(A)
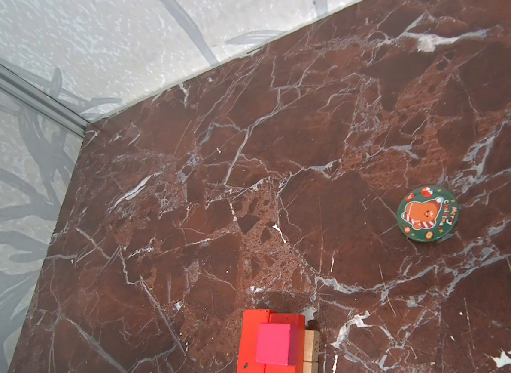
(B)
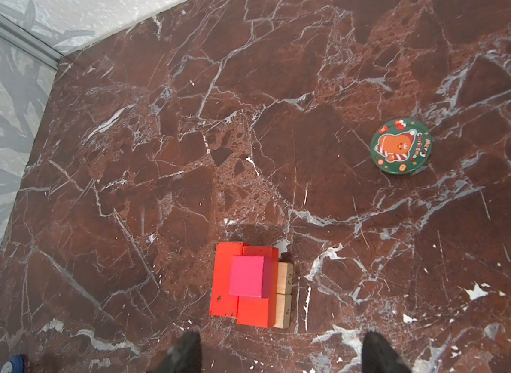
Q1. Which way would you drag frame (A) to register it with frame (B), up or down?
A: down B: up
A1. B

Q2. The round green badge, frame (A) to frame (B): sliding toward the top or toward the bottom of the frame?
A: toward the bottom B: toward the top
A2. B

